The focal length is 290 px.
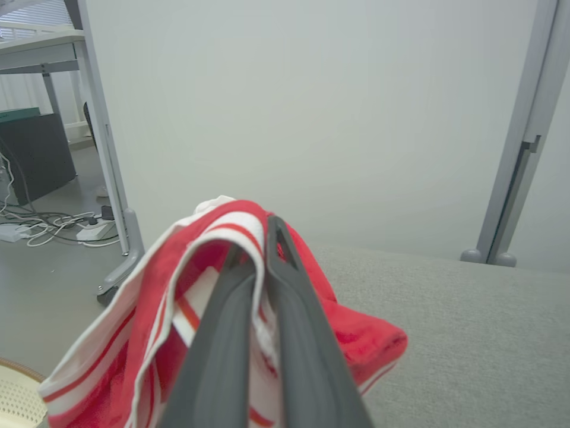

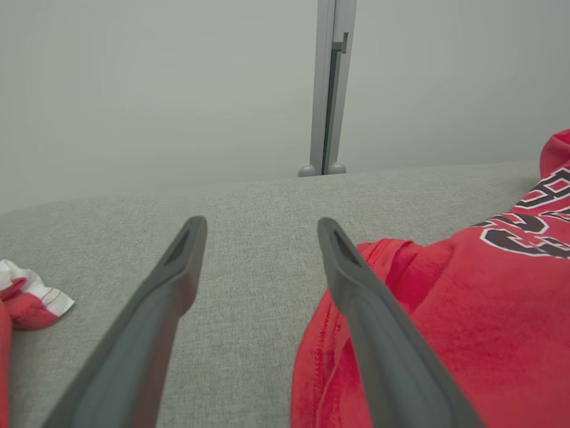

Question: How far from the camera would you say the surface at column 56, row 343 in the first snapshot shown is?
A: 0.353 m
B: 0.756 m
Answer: B

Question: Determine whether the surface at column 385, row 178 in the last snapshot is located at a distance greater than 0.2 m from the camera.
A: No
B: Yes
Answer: B

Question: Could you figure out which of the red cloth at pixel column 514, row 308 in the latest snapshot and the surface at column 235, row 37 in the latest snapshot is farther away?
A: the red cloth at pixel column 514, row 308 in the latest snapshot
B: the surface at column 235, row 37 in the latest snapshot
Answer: B

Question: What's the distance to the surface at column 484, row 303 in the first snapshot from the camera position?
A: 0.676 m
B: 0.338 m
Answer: B

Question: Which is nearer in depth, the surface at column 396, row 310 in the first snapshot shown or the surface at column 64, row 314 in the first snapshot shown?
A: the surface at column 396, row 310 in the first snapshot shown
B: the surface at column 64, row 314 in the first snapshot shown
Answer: A

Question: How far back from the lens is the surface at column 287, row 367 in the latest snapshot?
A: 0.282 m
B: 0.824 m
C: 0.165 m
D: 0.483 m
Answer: C

